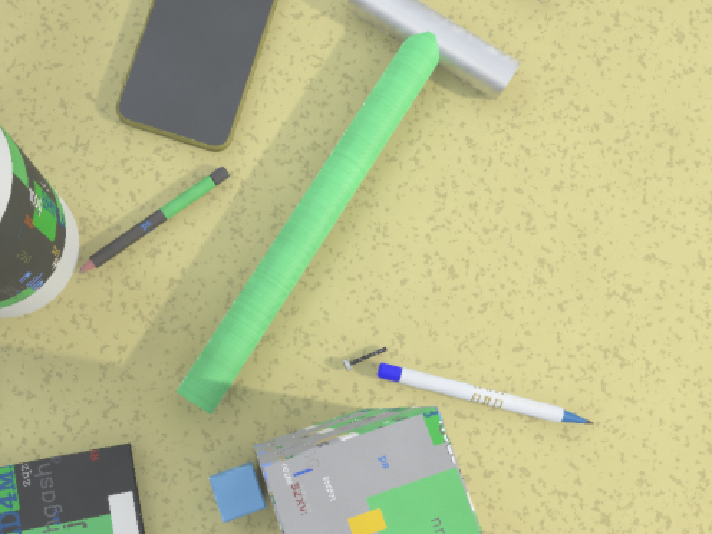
Input: depth of the pen located at column 155, row 218 relative to the box located at column 379, row 523, how much more
A) 7.8 inches
B) 4.5 inches
Output: A
Input: Camera distance of the spot at pixel column 643, row 500?
A) 41.8 inches
B) 20.8 inches
Output: B
Input: distance camera the spot at pixel column 580, row 378
A) 21.1 inches
B) 10.7 inches
Output: A
Input: What distance is the spot at pixel column 267, row 315 from the camera at?
A) 19.5 inches
B) 35.6 inches
Output: A
Input: Looking at this photo, what's the depth of the spot at pixel column 231, row 477?
A) 30.5 inches
B) 18.7 inches
Output: B
